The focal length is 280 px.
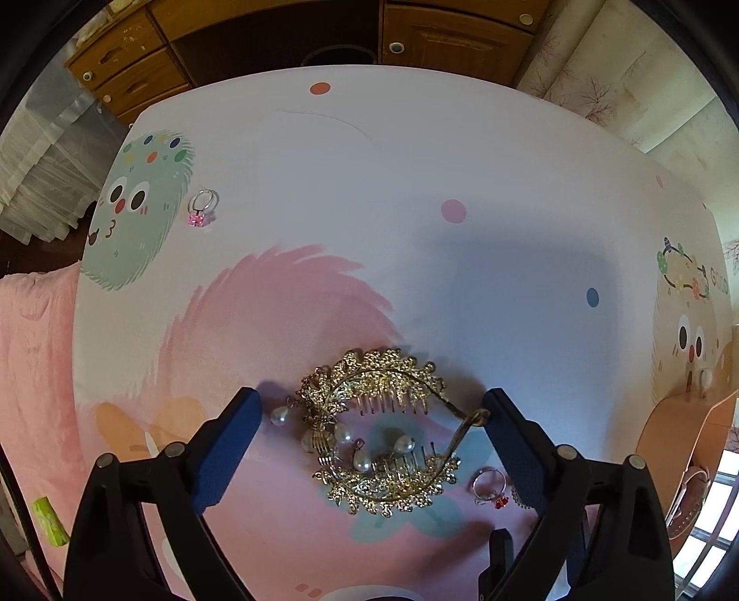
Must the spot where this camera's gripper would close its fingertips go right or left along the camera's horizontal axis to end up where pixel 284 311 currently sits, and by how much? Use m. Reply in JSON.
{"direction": "left", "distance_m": 0.036}

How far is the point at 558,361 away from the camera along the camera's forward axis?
0.378 ft

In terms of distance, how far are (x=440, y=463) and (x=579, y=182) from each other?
0.178m

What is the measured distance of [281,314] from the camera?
11.9 cm

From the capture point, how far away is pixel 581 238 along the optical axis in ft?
0.399

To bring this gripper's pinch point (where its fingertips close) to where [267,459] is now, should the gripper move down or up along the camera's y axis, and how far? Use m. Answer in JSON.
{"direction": "down", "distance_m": 0.032}

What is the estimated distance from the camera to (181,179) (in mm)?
127

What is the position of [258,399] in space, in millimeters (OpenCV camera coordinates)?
(-46, 36, 110)

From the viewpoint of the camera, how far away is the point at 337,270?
0.120 meters

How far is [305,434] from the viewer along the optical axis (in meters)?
0.113

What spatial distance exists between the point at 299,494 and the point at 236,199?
0.480 feet

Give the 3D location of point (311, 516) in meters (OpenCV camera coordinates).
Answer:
(-0.027, 0.097, 0.109)

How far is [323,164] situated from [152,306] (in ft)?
0.381

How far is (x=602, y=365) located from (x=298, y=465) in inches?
6.45

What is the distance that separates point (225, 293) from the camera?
0.393 ft

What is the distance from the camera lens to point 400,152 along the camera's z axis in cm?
12.6

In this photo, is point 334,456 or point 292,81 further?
point 292,81

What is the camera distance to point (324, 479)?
0.110 meters

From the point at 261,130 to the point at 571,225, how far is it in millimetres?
182

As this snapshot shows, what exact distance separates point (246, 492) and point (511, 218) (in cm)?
18.7

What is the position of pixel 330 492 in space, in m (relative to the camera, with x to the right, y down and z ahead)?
(-0.017, 0.081, 0.110)

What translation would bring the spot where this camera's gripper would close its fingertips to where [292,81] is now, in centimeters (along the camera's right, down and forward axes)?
(-4.9, -18.5, 0.3)

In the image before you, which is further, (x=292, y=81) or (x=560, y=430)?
(x=292, y=81)

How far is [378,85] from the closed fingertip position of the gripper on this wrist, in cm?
17.3
